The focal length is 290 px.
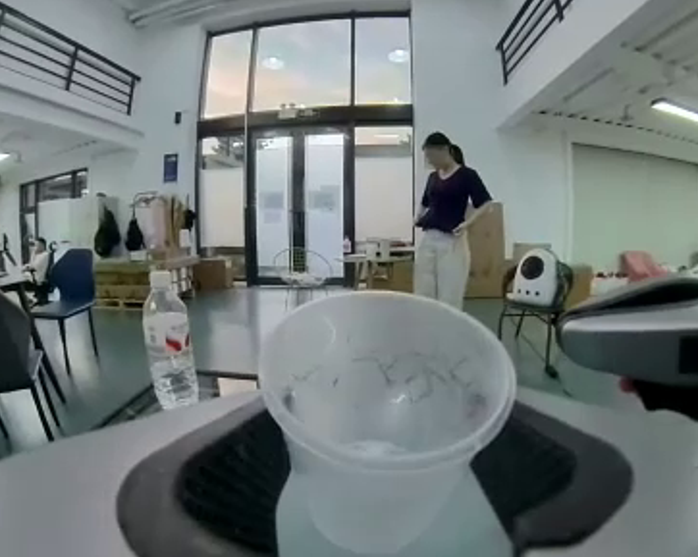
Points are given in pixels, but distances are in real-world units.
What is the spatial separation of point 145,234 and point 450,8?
19.115 ft

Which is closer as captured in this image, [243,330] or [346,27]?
[243,330]

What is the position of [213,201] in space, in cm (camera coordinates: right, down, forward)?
(-221.6, -121.4, 439.4)

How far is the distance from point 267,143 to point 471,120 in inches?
120.84

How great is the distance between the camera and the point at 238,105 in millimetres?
4095

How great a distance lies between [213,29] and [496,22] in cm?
476.8

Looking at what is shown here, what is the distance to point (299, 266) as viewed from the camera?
4408 mm

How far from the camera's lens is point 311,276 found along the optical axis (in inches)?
100.79

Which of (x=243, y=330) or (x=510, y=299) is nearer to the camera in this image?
(x=510, y=299)

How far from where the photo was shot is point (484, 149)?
3.52 m

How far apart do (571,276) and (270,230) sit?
12.775 feet

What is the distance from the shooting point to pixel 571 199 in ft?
11.23

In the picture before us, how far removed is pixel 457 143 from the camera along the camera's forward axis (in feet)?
11.67

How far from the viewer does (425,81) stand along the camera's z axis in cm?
345.7

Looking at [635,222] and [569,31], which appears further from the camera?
[635,222]

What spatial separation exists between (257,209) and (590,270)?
4861mm

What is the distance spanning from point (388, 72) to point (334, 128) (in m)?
1.22

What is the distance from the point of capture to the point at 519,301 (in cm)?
182.8

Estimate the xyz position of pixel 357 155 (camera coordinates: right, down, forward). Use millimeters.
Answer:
(114, -1811, 4017)

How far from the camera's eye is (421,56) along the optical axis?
339.0 cm

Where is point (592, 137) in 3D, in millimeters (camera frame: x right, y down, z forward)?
(3700, -2077, 3239)
